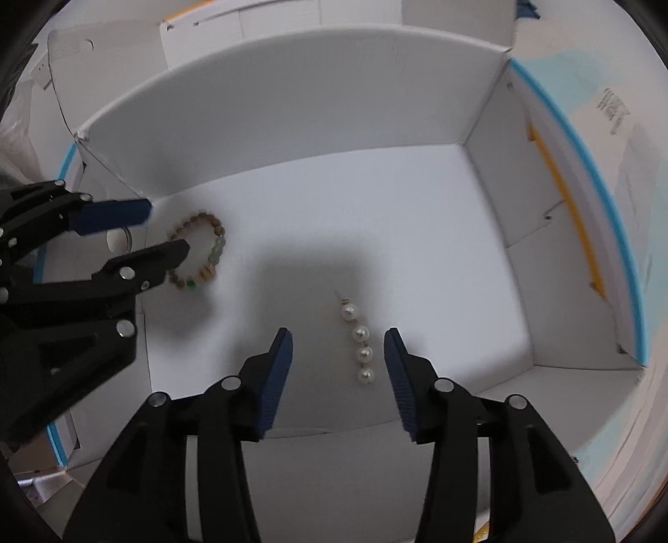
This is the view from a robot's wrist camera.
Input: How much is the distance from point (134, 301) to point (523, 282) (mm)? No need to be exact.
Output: around 256 millimeters
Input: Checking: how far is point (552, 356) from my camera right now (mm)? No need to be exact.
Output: around 143 millimeters
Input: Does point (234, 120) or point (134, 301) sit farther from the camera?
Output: point (234, 120)
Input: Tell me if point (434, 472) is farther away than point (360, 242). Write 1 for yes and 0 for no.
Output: 0
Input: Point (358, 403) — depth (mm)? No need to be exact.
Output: around 164 millimeters
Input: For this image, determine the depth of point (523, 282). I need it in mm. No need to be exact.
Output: around 175 millimeters
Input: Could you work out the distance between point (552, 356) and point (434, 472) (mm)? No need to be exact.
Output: around 176 millimeters
